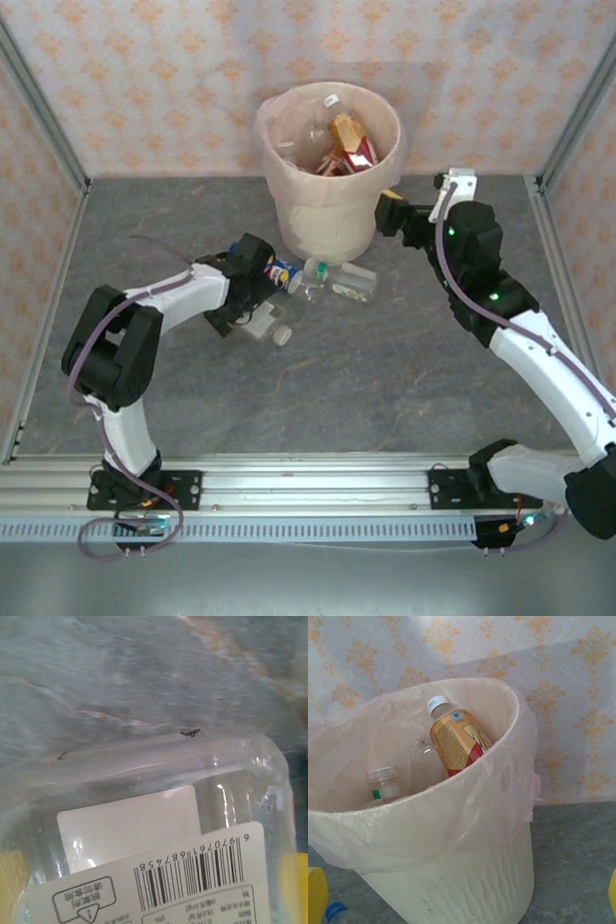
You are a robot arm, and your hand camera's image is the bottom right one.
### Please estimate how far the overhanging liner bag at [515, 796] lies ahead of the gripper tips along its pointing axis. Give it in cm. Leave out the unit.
14.5

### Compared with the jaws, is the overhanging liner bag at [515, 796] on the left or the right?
right

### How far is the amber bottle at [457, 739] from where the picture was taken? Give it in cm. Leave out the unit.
35.7

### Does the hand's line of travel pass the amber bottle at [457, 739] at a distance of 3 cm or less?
No.

